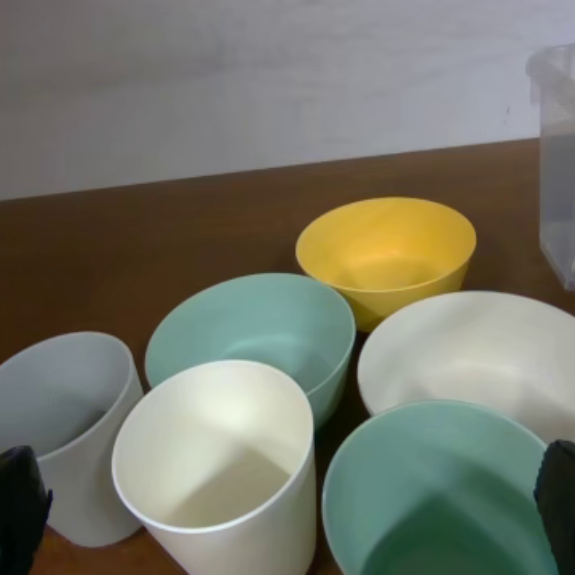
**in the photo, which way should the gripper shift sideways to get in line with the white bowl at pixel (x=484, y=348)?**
right

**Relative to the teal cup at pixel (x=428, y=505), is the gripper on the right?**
no

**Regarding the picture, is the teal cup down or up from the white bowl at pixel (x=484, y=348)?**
down

